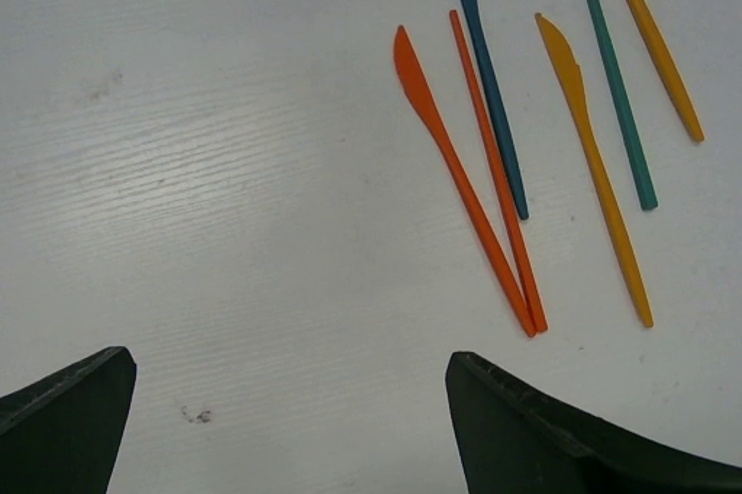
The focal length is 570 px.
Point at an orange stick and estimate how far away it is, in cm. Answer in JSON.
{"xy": [410, 74], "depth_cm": 31.3}
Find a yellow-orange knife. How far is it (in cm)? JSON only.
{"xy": [558, 49], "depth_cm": 31.7}
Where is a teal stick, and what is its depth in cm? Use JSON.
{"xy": [623, 107], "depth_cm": 31.5}
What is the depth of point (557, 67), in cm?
31.6
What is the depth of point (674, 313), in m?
0.315
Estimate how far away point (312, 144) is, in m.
0.309
